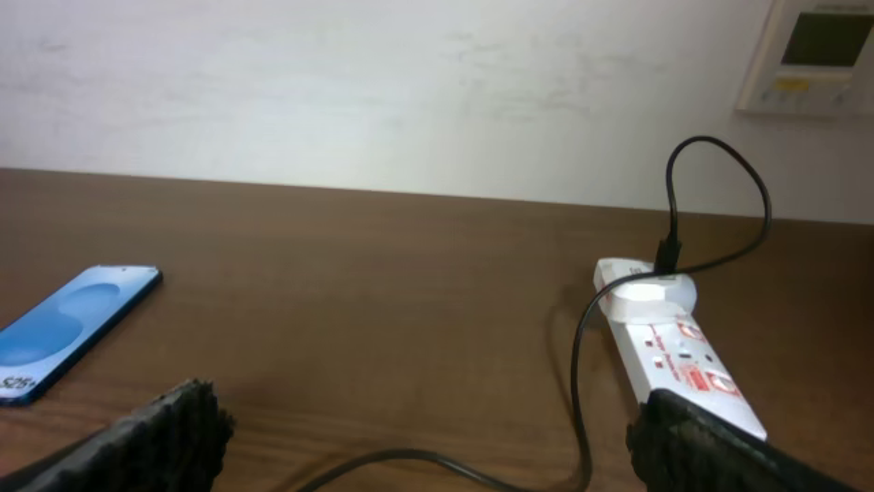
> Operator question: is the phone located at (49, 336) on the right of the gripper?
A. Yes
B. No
B
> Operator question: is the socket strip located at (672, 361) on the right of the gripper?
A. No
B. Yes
B
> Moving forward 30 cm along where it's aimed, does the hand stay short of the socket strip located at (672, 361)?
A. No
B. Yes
A
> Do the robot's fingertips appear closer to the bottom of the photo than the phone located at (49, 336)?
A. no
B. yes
B
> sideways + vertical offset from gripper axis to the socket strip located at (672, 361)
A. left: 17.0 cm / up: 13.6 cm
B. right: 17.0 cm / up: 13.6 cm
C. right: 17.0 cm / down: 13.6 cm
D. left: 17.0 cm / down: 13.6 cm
C
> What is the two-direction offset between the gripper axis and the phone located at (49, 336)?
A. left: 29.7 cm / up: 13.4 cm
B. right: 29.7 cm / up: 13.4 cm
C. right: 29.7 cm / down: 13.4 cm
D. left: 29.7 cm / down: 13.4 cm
D
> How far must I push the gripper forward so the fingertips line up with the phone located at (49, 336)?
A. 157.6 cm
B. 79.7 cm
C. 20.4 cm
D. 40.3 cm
C
